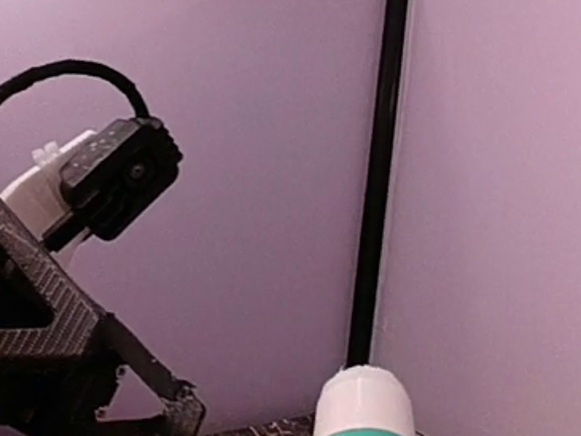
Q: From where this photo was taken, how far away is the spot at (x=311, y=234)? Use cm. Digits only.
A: 92.6
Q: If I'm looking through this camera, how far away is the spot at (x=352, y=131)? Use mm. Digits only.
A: 954
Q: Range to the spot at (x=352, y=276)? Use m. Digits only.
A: 0.996
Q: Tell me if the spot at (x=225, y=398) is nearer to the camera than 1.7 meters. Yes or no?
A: Yes.
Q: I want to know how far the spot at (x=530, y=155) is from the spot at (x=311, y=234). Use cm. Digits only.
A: 38.6
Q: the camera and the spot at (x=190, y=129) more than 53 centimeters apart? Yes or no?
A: Yes.
